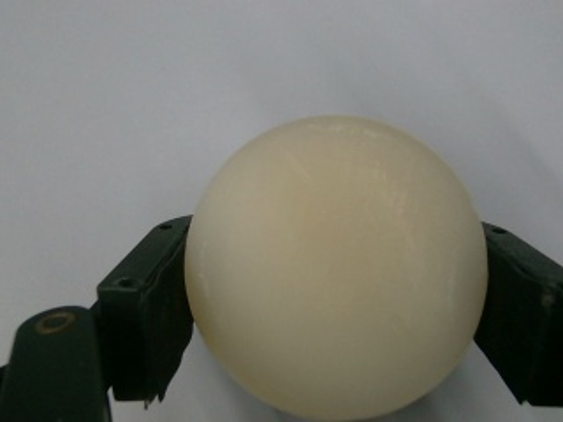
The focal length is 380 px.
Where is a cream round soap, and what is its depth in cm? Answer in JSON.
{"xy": [336, 268], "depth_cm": 6.6}
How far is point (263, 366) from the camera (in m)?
0.067
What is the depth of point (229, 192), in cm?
7.4
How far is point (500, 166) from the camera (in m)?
0.127
